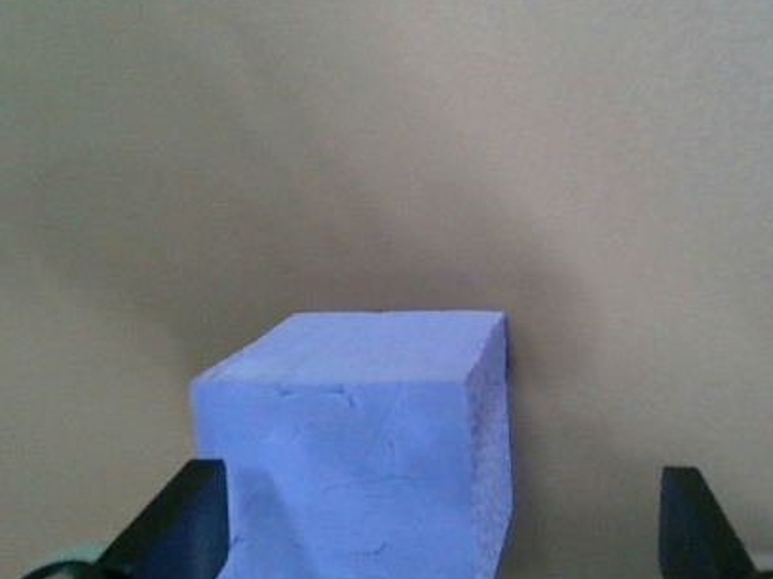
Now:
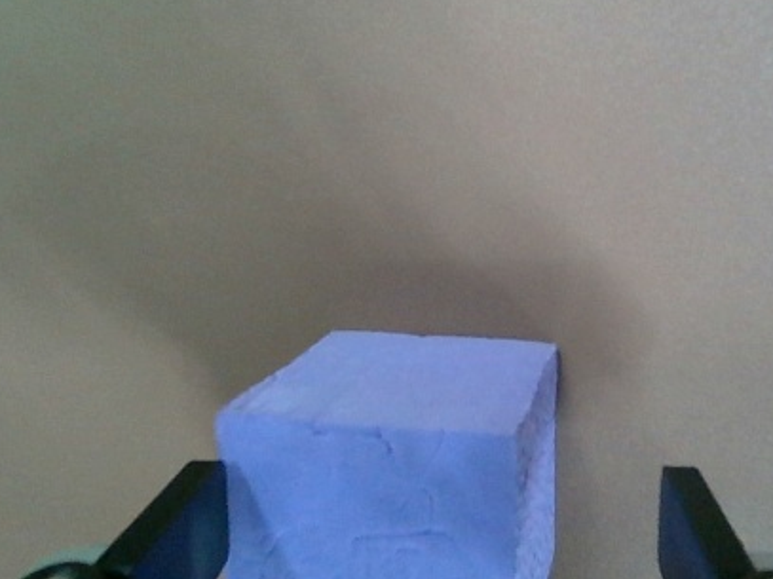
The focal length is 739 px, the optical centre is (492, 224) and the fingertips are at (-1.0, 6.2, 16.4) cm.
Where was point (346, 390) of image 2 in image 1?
[310, 357]
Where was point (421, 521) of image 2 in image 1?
[384, 467]
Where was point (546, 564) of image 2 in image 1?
[504, 515]
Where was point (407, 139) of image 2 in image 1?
[361, 131]
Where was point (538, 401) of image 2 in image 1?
[487, 358]
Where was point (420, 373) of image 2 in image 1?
[378, 340]
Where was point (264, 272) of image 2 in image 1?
[233, 263]
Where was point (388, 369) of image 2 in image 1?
[349, 339]
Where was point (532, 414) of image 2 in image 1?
[481, 367]
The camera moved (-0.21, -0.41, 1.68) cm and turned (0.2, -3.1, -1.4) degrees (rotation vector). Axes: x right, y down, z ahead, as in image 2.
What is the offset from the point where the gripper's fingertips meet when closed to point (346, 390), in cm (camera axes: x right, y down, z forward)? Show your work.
Match in image 1: (310, 357)
Lens distortion: small
With the camera's turn undone = (310, 357) rotated by (-0.2, 3.1, 1.4) degrees = (349, 354)
Disparity in y = 354 - 390 = -36 px
Pixels from centre = 354 - 224 = 130 px
Depth = (focal length · move down - pixels from centre · move ahead) / disparity = (739 · (-0.41) - 130 · 1.68) / (-36) = (-302.99 - 218.4) / (-36) = -521.39 / (-36) = 14.5 cm
Right of the camera = (x - centre x) · depth / focal length = (346 - 492) · 14.5 / 739 = -2.9 cm
Down from the camera = (y - centre y) · depth / focal length = (390 - 224) · 14.5 / 739 = 3.3 cm
Offset = (right, down, depth) - fingertips = (-2.9, 3.3, 14.5) - (-1.0, 6.2, 16.4) = (-1.9, -2.9, -1.9) cm
Between the fingers? no
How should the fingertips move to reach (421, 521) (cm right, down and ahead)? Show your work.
Match in image 1: (384, 467)
Lens distortion: small
With the camera's turn undone = (384, 467) rotated by (-0.2, 3.1, 1.4) degrees = (419, 466)
Disparity in y = 466 - 521 = -55 px
Pixels from centre = 466 - 224 = 242 px
Depth = (focal length · move down - pixels from centre · move ahead) / disparity = (739 · (-0.41) - 242 · 1.68) / (-55) = (-302.99 - 406.56) / (-55) = -709.55 / (-55) = 12.9 cm
Right of the camera = (x - centre x) · depth / focal length = (421 - 492) · 12.9 / 739 = -1.2 cm
Down from the camera = (y - centre y) · depth / focal length = (521 - 224) · 12.9 / 739 = 5.2 cm
Offset = (right, down, depth) - fingertips = (-1.2, 5.2, 12.9) - (-1.0, 6.2, 16.4) = (-0.2, -1.0, -3.5) cm
Between the fingers? maybe
